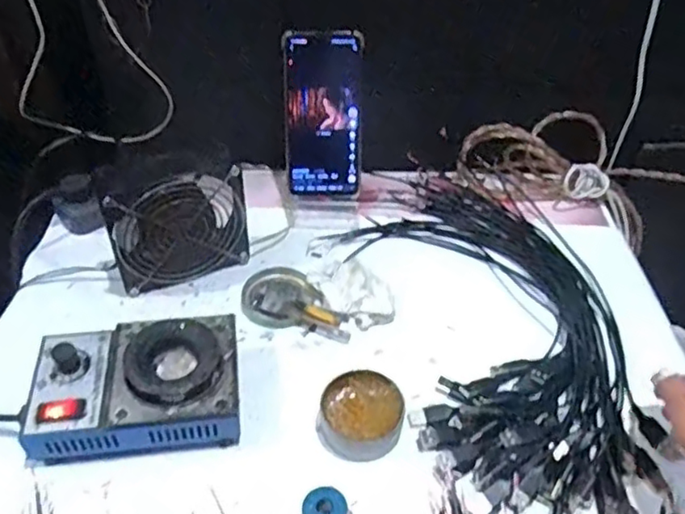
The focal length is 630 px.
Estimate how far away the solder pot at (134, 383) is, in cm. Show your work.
Edge pixels: (18, 415), (238, 392)
Actual span across the line of sight: about 16.9 cm
Span in the image = sqrt((238 - 18)^2 + (415 - 392)^2) = 221 px
Distance from the camera = focal length * actual span / span in the image = 630 * 16.9 / 221 = 48.2 cm
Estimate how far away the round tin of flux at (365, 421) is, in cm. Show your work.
Edge pixels: (360, 369), (360, 462)
Actual span across the line of sight: about 7.1 cm
Span in the image = 462 - 369 = 93 px
Distance from the camera = focal length * actual span / span in the image = 630 * 7.1 / 93 = 48.1 cm
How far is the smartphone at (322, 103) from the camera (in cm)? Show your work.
Edge pixels: (322, 31), (322, 196)
Actual span across the line of sight: about 16.8 cm
Span in the image = 196 - 31 = 165 px
Distance from the camera = focal length * actual span / span in the image = 630 * 16.8 / 165 = 64.1 cm
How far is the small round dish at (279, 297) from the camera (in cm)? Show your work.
Edge pixels: (240, 298), (325, 298)
Actual span across the line of sight: about 7.9 cm
Span in the image = 325 - 240 = 85 px
Distance from the camera = focal length * actual span / span in the image = 630 * 7.9 / 85 = 58.6 cm
